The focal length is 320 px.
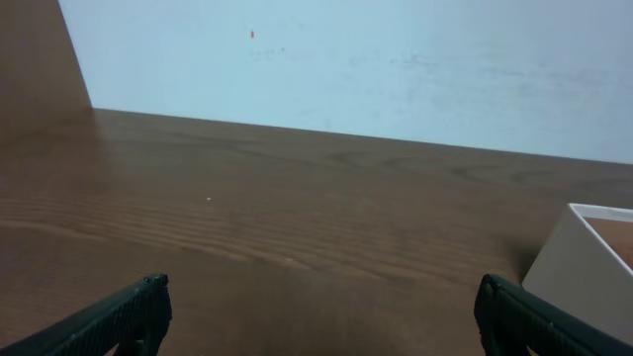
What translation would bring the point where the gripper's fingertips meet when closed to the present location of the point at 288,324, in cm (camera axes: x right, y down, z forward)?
(-2.4, 8.9, 17.4)

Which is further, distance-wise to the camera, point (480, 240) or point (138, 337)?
point (480, 240)

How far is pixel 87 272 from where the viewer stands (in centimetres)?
30.2

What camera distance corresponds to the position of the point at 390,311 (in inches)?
11.24

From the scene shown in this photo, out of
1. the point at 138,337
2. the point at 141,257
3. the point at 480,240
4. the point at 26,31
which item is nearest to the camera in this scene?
the point at 138,337

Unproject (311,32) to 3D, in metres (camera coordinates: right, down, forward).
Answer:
(-0.012, -0.236, 0.514)

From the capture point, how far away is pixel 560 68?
50.0 centimetres

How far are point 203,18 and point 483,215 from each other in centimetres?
52.5

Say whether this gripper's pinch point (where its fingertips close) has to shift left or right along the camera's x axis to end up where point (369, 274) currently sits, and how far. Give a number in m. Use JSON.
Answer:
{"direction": "right", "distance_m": 0.052}

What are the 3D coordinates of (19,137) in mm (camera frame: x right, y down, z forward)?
(-500, -68, 531)

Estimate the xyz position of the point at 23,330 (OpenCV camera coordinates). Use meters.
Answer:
(-0.233, 0.120, 0.251)

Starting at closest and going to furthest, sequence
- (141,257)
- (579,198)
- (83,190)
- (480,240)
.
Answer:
(141,257), (480,240), (83,190), (579,198)

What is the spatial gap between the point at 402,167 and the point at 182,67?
428 millimetres

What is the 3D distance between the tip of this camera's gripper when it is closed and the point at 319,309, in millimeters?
206

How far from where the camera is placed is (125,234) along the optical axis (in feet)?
1.141

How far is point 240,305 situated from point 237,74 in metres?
0.419

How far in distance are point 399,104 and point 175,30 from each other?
40.6 cm

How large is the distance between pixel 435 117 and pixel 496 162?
128 mm

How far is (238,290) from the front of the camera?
29.6 cm

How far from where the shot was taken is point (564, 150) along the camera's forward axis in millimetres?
569

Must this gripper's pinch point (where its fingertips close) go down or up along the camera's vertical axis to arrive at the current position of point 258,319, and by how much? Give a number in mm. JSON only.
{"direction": "down", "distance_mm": 86}

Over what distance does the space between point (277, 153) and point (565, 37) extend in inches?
18.61

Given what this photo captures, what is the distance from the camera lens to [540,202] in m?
0.451

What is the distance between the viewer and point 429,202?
434mm

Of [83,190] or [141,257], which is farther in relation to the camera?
[83,190]

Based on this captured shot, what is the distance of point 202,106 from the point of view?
0.615m
